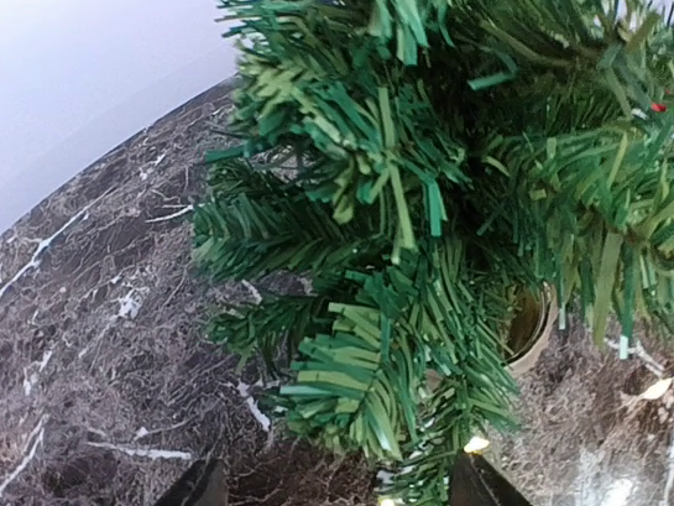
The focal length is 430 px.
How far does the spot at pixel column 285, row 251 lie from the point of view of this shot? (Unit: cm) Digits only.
16.2

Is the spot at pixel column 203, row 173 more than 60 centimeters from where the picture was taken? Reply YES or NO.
NO.

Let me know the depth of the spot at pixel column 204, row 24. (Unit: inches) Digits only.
20.0

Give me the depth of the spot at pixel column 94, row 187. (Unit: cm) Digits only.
42.6

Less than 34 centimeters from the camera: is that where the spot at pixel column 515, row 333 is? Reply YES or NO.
YES.

